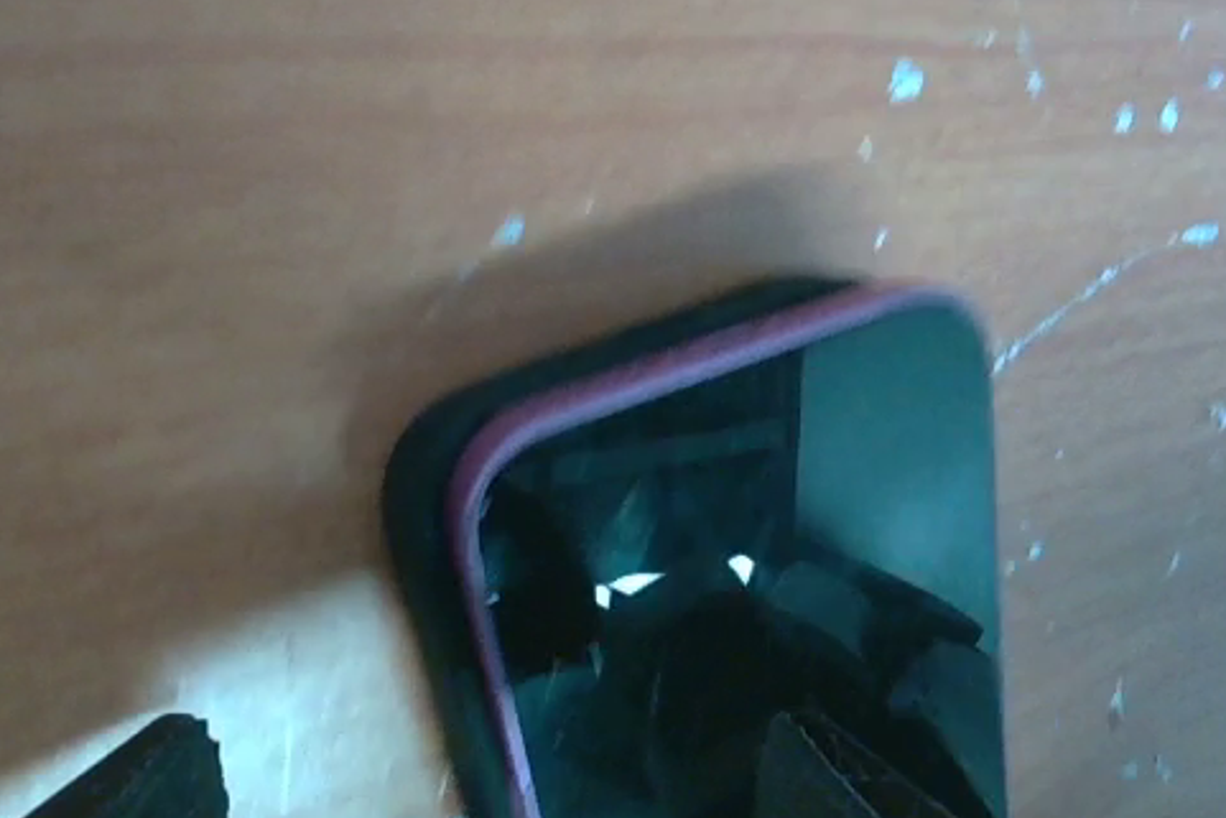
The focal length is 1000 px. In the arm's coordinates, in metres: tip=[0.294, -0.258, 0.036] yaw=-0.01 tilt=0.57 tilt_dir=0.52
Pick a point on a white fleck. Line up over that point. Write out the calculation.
White fleck: pixel (906, 82)
Going straight down, the gripper lands at: (382, 675)
Error right in the image ≈ 0.080 m
Error up in the image ≈ 0.072 m
Image right, in the arm's axes = (cos(yaw), sin(yaw)) = (cos(-0.01), sin(-0.01)) = (1.000, -0.010)
Image up, in the arm's axes = (-sin(yaw), cos(yaw)) = (0.010, 1.000)
Move = error right × image right + error up × image up = 0.080 × (1.000, -0.010) + 0.072 × (0.010, 1.000) = (0.081, 0.071) m
New position = tip + move = (0.294, -0.258) + (0.081, 0.071) = (0.375, -0.187) m
Distance to move = √(0.081² + 0.071²) = 0.108 m
Already lined up (within 0.02 m)? 0.108 ≥ 0.02, so no
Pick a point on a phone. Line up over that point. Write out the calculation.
Phone: pixel (702, 523)
Going straight down, the gripper lands at: (382, 675)
Error right in the image ≈ 0.033 m
Error up in the image ≈ 0.018 m
Image right, in the arm's axes = (cos(yaw), sin(yaw)) = (cos(-0.01), sin(-0.01)) = (1.000, -0.010)
Image up, in the arm's axes = (-sin(yaw), cos(yaw)) = (0.010, 1.000)
Move = error right × image right + error up × image up = 0.033 × (1.000, -0.010) + 0.018 × (0.010, 1.000) = (0.033, 0.018) m
New position = tip + move = (0.294, -0.258) + (0.033, 0.018) = (0.327, -0.240) m
Distance to move = √(0.033² + 0.018²) = 0.038 m
Already lined up (within 0.02 m)? 0.038 ≥ 0.02, so no
